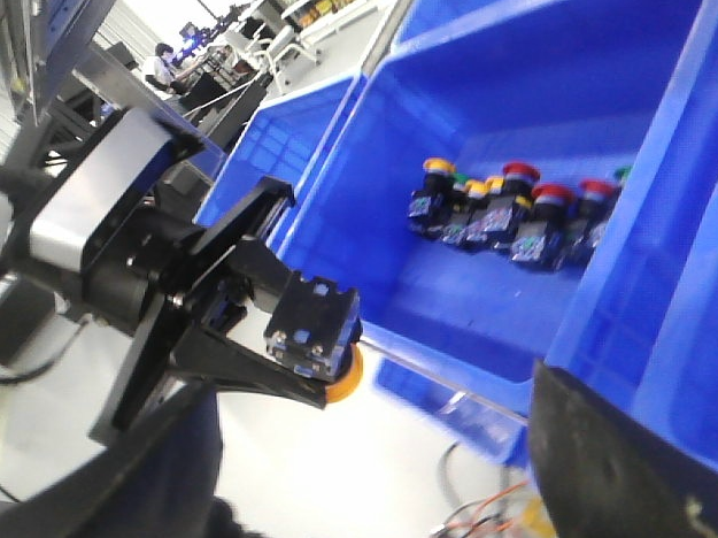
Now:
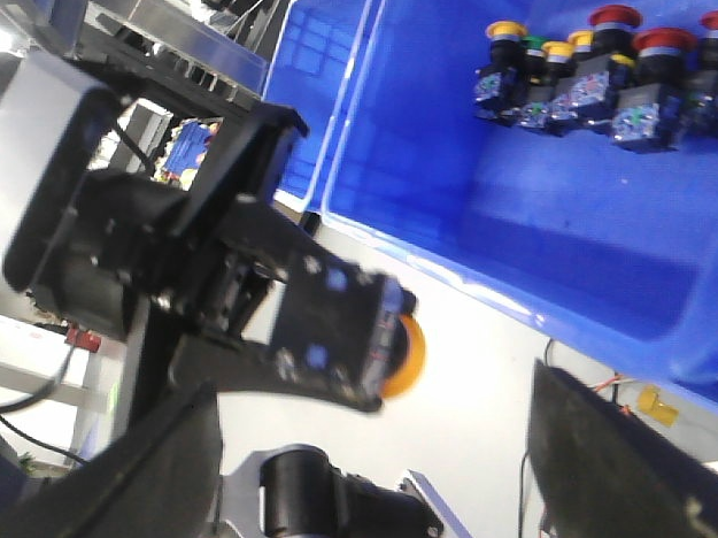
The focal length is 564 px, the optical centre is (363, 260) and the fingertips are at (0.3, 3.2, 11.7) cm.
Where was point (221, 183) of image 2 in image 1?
[228, 226]
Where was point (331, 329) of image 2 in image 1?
[314, 320]
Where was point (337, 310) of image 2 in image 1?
[319, 308]
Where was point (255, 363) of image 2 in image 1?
[238, 355]
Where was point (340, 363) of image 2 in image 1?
[318, 342]
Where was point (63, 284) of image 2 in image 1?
[92, 279]
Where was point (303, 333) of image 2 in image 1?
[294, 322]
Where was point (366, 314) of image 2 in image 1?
[339, 314]
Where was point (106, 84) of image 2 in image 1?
[176, 140]
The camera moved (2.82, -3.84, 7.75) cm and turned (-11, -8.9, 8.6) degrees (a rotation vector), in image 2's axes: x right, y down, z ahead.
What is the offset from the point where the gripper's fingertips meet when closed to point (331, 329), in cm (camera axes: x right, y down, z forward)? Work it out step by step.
In image 1: (314, 320)
Lens distortion: small
Corrected for the turn = (314, 320) rotated by (11, 8.9, -8.6) degrees = (403, 212)
Disparity in y = 212 - 329 = -117 px
Pixels from centre = 212 - 260 = -48 px
Depth = (focal length * move down - pixels from centre * move ahead) / disparity = (564 * (-3.84) - (-48) * 7.75) / (-117) = (-2165.76 - (-372)) / (-117) = -1793.76 / (-117) = 15.3 cm
Right of the camera = (x - centre x) * depth / focal length = (331 - 363) * 15.3 / 564 = -0.9 cm
Down from the camera = (y - centre y) * depth / focal length = (329 - 260) * 15.3 / 564 = 1.9 cm
Offset = (right, down, depth) - fingertips = (-0.9, 1.9, 15.3) - (0.3, 3.2, 11.7) = (-1.2, -1.3, 3.6) cm
Would the fingertips close on that exact spot? no
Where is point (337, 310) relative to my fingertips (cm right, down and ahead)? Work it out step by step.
In image 1: (319, 308)
Lens distortion: small
Corrected for the turn = (319, 308) rotated by (11, 8.9, -8.6) degrees = (406, 199)
Disparity in y = 199 - 310 = -111 px
Pixels from centre = 199 - 260 = -61 px
Depth = (focal length * move down - pixels from centre * move ahead) / disparity = (564 * (-3.84) - (-61) * 7.75) / (-111) = (-2165.76 - (-472.75)) / (-111) = -1693.01 / (-111) = 15.3 cm
Right of the camera = (x - centre x) * depth / focal length = (337 - 363) * 15.3 / 564 = -0.7 cm
Down from the camera = (y - centre y) * depth / focal length = (310 - 260) * 15.3 / 564 = 1.4 cm
Offset = (right, down, depth) - fingertips = (-0.7, 1.4, 15.3) - (0.3, 3.2, 11.7) = (-1.0, -1.8, 3.6) cm
Would the fingertips close on that exact spot? no
